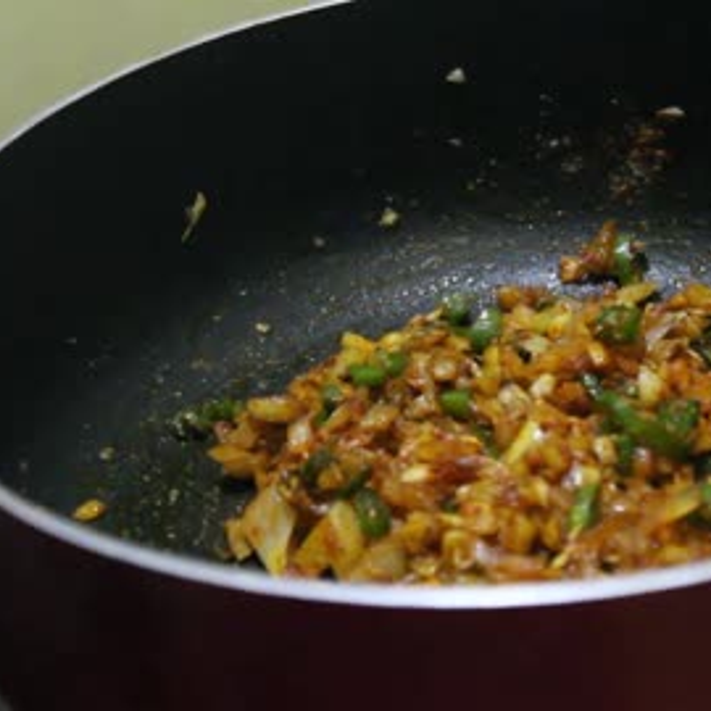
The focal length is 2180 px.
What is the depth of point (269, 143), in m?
0.480
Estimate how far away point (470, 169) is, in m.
0.504
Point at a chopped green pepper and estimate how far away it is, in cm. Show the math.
Position in the image: (641, 427)
Endpoints: (599, 398), (683, 454)
Span in pixels = √((683 − 599)² + (454 − 398)²) = 101 px
Actual span ≈ 2.0 cm
Depth = focal length × actual span / span in pixels = 2180 × 2.0 / 101 = 43.2 cm
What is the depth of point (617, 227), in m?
0.509
